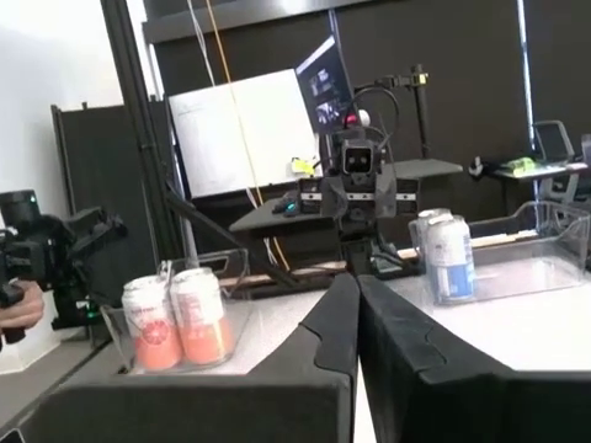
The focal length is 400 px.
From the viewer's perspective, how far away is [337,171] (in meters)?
0.62

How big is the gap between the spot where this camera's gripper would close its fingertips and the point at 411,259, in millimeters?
743

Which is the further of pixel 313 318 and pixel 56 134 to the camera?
pixel 56 134

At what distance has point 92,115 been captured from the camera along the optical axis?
3.15 metres

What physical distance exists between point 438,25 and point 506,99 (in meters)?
0.79

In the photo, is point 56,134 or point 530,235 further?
point 56,134

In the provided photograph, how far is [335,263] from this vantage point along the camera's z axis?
2.807 feet

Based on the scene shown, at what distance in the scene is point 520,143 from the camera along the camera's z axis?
9.411 ft

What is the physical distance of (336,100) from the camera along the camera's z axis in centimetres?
167.2

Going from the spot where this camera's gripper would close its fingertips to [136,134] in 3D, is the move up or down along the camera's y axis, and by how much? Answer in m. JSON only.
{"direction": "up", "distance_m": 0.193}

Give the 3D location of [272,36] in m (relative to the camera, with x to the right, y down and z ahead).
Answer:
(-0.198, -1.647, 3.597)

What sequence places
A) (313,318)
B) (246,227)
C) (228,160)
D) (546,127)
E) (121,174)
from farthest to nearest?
(228,160) > (121,174) > (546,127) > (246,227) > (313,318)

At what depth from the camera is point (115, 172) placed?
10.204 feet

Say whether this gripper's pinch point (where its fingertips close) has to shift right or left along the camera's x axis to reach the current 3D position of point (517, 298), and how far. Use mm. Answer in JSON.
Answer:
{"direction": "right", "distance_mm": 313}

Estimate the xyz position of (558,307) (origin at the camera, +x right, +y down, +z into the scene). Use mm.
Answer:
(360, 117, 524)

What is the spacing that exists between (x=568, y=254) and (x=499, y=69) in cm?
277.5

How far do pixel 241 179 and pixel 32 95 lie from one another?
162.5 centimetres

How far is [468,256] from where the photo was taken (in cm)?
59.1

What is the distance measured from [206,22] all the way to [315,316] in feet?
13.73

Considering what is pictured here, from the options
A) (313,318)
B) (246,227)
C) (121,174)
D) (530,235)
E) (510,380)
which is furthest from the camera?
(121,174)

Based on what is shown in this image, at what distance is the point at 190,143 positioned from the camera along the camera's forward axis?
3.61 metres

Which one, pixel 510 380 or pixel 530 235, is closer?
pixel 510 380

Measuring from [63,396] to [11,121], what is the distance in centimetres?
348.0

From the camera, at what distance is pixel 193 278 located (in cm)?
56.0

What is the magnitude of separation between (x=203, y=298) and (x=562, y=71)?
3267 mm

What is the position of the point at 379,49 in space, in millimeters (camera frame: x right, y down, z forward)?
(686, -1390, 3220)

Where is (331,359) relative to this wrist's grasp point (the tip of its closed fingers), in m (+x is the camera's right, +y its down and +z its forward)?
(-0.012, 0.002, -0.046)
